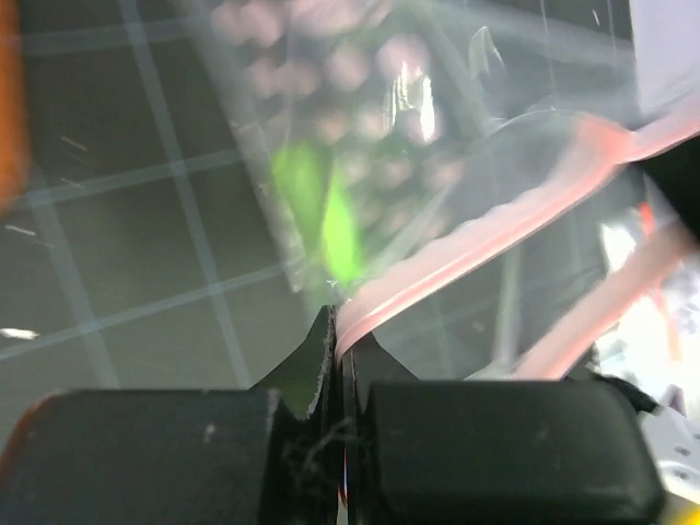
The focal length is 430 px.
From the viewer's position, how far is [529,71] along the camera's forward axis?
0.483m

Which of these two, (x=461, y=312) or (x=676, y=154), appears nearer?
(x=676, y=154)

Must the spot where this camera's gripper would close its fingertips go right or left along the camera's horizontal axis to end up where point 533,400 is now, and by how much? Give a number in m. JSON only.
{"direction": "right", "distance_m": 0.018}

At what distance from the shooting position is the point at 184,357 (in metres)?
0.380

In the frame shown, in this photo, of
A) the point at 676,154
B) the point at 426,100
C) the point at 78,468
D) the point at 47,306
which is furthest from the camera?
the point at 426,100

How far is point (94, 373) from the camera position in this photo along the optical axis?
355mm

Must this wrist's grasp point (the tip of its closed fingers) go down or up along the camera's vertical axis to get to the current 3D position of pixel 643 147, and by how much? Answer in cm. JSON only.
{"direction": "up", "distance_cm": 6.7}

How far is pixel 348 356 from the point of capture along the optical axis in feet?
0.325

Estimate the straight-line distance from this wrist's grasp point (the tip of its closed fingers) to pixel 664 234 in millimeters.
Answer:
130

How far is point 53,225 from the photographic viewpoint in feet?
1.091

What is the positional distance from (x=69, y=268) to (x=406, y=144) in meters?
0.324

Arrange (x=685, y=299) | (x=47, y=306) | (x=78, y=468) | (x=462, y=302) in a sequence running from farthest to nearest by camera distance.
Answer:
(x=685, y=299) > (x=462, y=302) > (x=47, y=306) > (x=78, y=468)

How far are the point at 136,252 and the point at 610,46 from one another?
0.582m

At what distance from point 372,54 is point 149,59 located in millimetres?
201

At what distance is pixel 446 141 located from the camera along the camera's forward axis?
1.496 feet

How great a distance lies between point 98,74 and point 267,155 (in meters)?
0.143

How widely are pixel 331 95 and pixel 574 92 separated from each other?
30.8 centimetres

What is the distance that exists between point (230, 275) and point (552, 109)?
1.351 ft

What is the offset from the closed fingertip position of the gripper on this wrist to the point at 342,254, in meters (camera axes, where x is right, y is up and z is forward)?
(-0.005, 0.029, 0.275)

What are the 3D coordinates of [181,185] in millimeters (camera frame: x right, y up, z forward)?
(-144, 67, 363)

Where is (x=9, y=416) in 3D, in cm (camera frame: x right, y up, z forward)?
(-27.1, -12.0, 33.7)

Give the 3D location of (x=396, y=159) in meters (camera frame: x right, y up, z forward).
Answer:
(0.046, 0.107, 0.436)

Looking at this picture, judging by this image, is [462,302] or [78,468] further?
[462,302]

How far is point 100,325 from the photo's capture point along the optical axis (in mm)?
353

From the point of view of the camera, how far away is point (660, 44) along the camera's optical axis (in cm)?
53.9

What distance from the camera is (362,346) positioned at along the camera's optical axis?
0.105 metres

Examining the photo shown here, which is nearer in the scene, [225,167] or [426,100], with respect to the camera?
[225,167]
